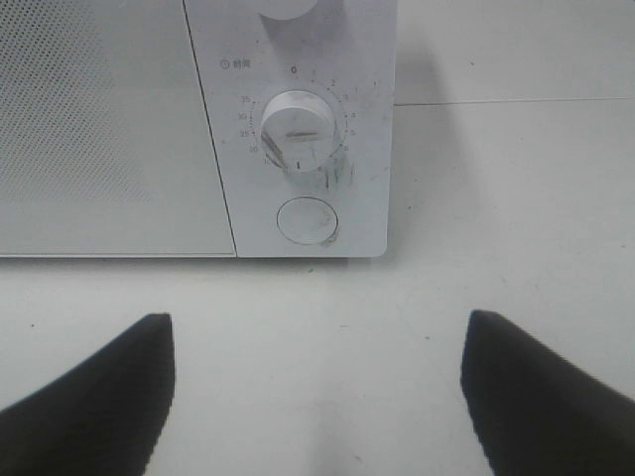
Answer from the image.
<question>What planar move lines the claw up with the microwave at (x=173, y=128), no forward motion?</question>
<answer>7.2 centimeters left, 2.4 centimeters up</answer>
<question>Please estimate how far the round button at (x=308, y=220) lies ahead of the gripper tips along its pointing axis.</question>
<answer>about 16.8 centimeters</answer>
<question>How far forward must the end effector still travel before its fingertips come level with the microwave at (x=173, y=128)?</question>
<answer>about 15.8 centimeters</answer>
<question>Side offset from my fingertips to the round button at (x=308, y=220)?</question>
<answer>0.2 centimeters left</answer>
